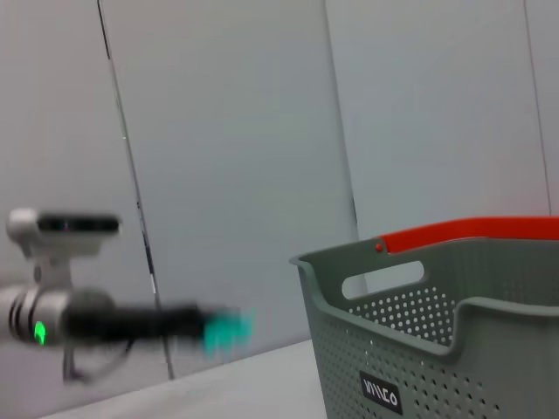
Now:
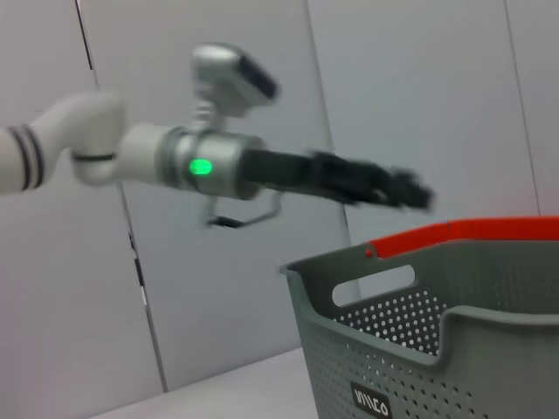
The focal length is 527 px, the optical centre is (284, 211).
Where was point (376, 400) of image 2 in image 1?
[385, 390]
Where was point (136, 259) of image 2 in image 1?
[147, 248]
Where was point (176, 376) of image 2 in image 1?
[185, 365]
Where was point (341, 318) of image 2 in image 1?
[350, 311]
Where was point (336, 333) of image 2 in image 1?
[347, 322]
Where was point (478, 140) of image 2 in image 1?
[491, 138]
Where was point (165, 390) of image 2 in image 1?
[171, 377]
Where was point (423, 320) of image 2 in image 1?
[431, 316]
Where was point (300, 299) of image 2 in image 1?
[312, 290]
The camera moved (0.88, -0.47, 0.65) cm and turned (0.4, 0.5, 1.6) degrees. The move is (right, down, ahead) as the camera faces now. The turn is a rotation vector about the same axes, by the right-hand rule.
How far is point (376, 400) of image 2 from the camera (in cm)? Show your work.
Same point in image 1: (385, 390)
Lens distortion: small
Corrected for the turn = (385, 390) rotated by (-0.4, -0.5, -1.6) degrees = (385, 391)
Disparity in x = 385 - 376 = 9 px, too small to triangulate
Depth by eye ≈ 41.0 cm
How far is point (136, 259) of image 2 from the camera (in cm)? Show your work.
Same point in image 1: (147, 248)
Lens distortion: small
Corrected for the turn = (147, 248) rotated by (-0.4, -0.5, -1.6) degrees = (143, 256)
Disparity in x = 143 - 136 = 7 px, too small to triangulate
Depth by eye ≈ 83.0 cm
